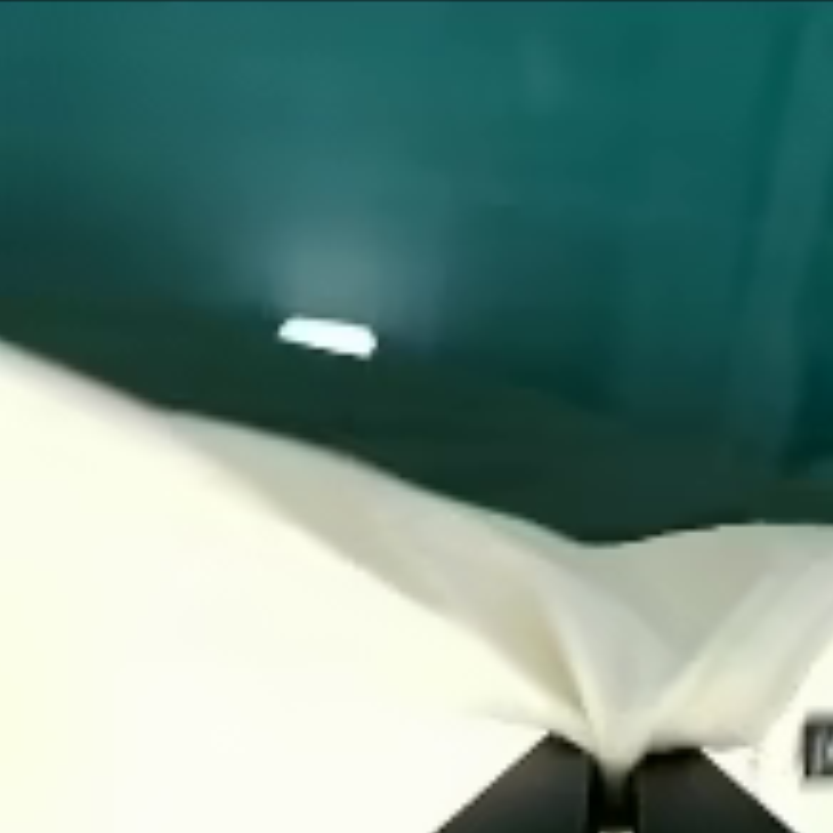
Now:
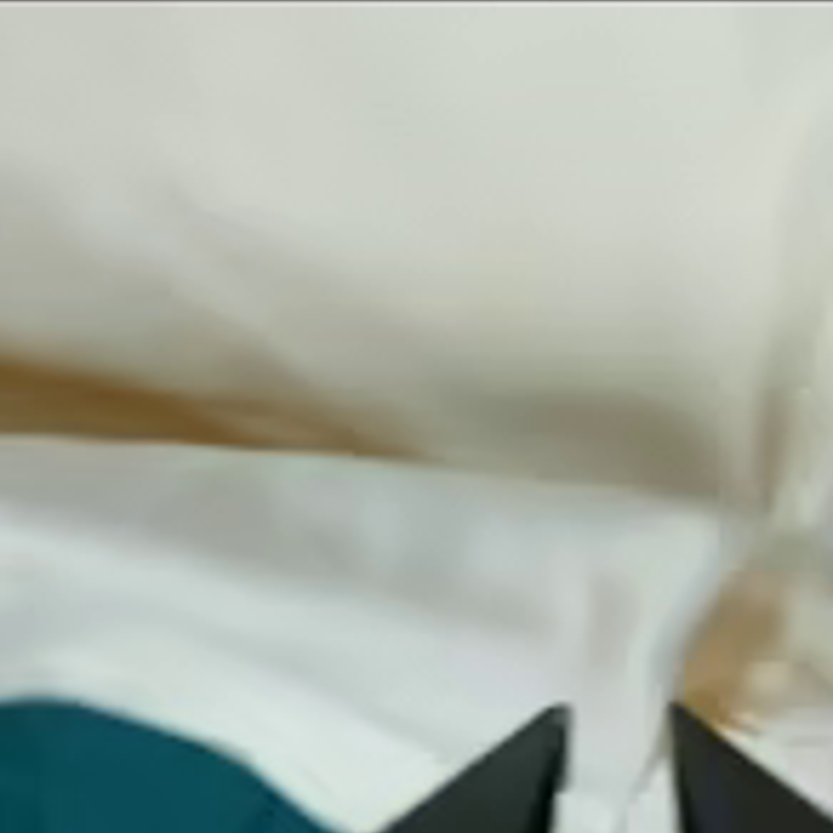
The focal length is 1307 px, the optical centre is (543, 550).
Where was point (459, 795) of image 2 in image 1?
on the gripper
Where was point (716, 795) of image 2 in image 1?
on the gripper
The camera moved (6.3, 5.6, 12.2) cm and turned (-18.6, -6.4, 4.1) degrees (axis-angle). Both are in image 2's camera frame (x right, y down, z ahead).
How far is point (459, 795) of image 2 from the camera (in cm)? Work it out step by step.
In image 1: it moves with the camera, so can't triangulate
Depth ≈ 13.7 cm
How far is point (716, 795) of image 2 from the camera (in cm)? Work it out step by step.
In image 1: it moves with the camera, so can't triangulate
Depth ≈ 13.8 cm
